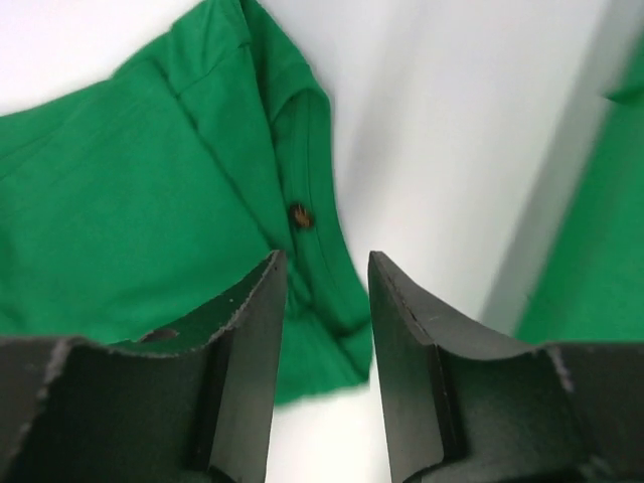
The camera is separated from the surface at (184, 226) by 25 centimetres.
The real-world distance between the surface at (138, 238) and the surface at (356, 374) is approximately 17 centimetres.
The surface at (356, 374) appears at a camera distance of 26 centimetres.
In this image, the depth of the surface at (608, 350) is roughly 4 centimetres.
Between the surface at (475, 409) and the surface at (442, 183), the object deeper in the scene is the surface at (442, 183).
